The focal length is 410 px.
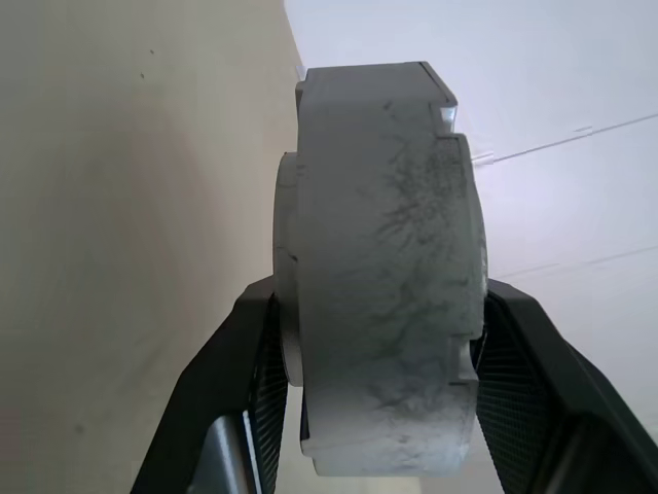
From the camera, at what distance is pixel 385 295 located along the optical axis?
6.6 cm

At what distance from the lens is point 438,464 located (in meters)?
0.08

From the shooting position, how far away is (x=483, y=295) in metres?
0.07

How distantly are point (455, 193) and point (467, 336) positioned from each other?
24mm

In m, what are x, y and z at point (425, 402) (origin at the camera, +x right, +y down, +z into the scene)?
(0.016, 0.026, 0.069)

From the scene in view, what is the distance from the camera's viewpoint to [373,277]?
66 mm

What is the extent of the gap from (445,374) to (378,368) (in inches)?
0.44

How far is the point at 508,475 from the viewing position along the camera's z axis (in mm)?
72

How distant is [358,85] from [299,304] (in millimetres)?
51

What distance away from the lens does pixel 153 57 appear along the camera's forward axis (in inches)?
6.68

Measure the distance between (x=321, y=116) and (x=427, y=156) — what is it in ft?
0.07

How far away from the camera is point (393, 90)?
0.277 feet

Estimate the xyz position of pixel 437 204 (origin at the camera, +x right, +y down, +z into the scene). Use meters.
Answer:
(0.019, -0.008, 0.069)

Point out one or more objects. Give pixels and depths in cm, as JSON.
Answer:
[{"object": "thick grey cylinder", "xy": [379, 278], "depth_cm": 6.6}]

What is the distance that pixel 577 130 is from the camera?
0.64 m
